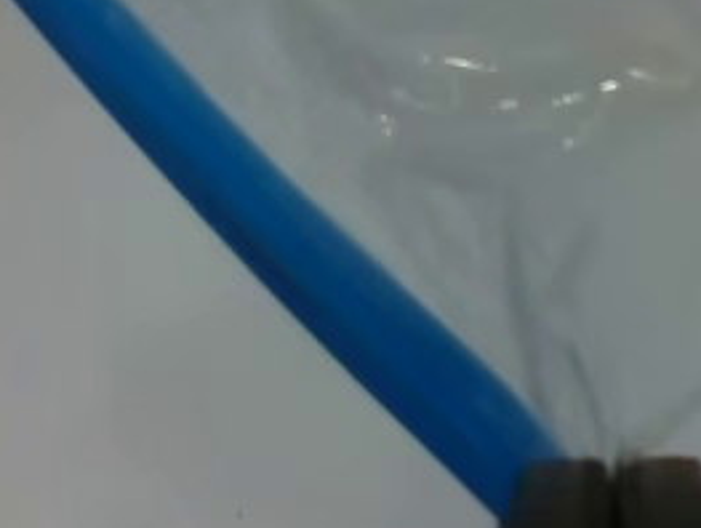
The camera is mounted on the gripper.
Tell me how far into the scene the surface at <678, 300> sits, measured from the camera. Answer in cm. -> 25.9 cm
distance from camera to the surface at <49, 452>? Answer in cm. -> 31.5 cm
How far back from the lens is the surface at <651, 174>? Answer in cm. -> 26.0 cm
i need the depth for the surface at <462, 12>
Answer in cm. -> 26.8 cm
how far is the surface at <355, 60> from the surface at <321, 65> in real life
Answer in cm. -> 0.7 cm
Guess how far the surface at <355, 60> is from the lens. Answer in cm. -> 27.3 cm
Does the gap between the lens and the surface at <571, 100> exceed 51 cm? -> Nope
